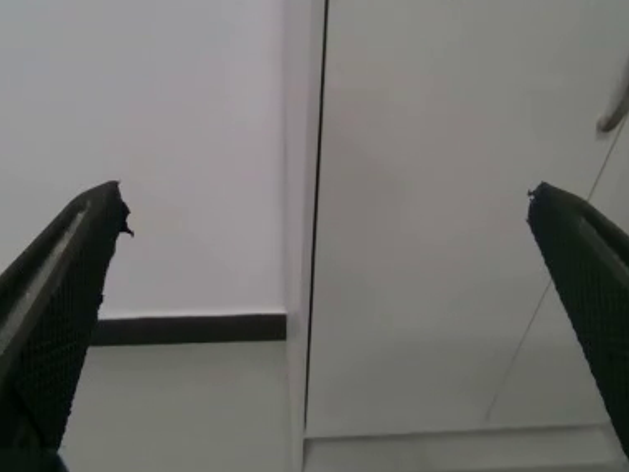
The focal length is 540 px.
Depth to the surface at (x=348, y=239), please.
40.7 cm
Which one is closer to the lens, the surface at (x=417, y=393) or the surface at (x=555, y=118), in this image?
the surface at (x=555, y=118)
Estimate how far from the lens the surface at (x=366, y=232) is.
40.4 cm
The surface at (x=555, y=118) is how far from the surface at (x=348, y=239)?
16.2 cm
